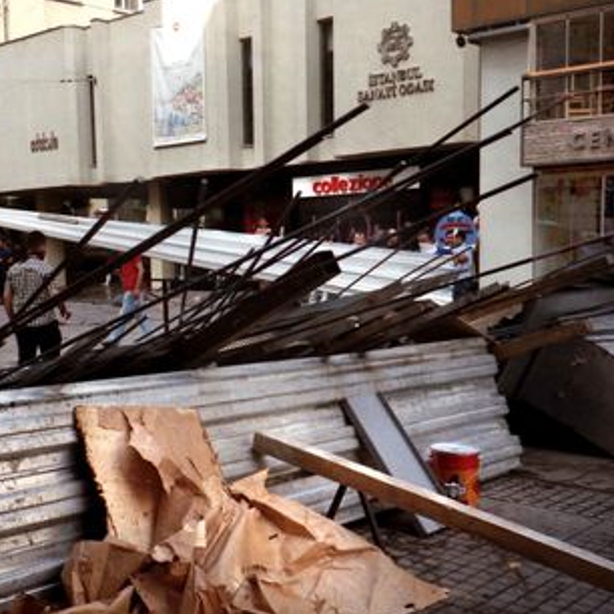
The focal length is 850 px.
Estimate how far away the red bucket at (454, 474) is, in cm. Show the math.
Edges: (462, 443), (462, 503)
Real span ≈ 32.4 cm
Span in pixels = 503 - 443 = 60 px
Depth = focal length · real span / span in pixels = 850 · 32.4 / 60 = 459.0 cm
